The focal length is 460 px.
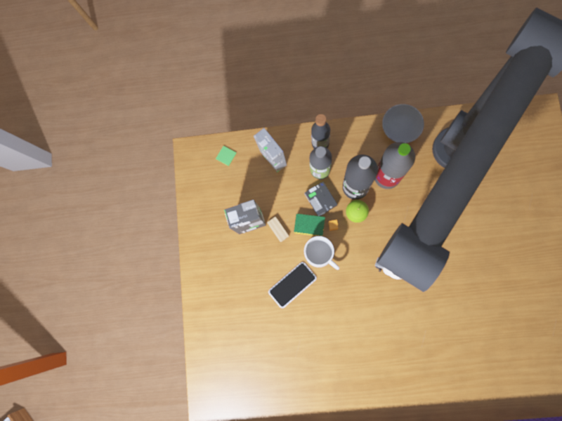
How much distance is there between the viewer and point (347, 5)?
7.567 ft

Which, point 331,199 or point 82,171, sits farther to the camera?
point 82,171

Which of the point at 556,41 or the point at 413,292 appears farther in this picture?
the point at 413,292

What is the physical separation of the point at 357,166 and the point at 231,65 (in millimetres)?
1310

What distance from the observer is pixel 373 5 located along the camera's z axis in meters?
2.295

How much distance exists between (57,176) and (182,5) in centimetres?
108.6

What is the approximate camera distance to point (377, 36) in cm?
226.7

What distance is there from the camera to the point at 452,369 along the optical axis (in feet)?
4.609

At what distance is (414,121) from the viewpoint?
5.013 feet

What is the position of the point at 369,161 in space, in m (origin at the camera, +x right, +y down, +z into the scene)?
(0.233, -0.129, 1.213)

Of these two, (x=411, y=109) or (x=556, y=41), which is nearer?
(x=556, y=41)

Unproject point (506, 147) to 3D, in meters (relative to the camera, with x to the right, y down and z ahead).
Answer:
(0.739, -0.206, 1.500)

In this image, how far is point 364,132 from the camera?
1.546 meters

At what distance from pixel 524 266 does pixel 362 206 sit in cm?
54.2

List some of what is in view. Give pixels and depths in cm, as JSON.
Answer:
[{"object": "box", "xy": [244, 217], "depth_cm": 135.5}, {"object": "bottle", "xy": [320, 132], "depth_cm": 138.6}]

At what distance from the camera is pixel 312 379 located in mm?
1433

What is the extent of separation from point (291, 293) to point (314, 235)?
203mm

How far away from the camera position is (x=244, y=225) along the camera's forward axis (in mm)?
1388
